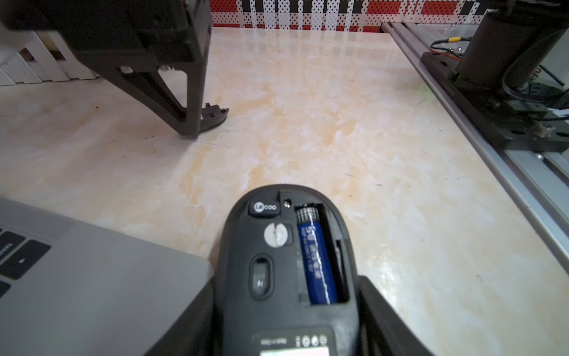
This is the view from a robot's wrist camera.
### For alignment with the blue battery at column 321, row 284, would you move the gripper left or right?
right

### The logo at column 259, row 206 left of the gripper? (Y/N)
Y

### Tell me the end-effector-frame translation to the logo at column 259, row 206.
left by 0.5 inches, up by 1.4 inches, forward by 0.5 inches

